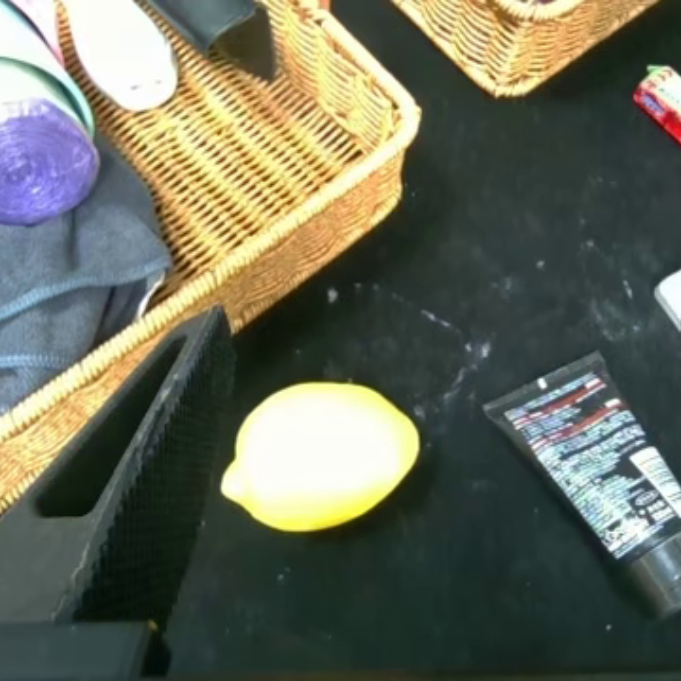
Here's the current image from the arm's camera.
(1) Suppose the lemon seen at (320, 454) gets packed so it sits right over the tube seen at (610, 477). In the photo, does the lemon seen at (320, 454) move left or right?
Solution: right
(2) If x were measured leftward from the right edge, which of the tube seen at (610, 477) and the image centre would have the higher x, the object or the centre?
Solution: the centre
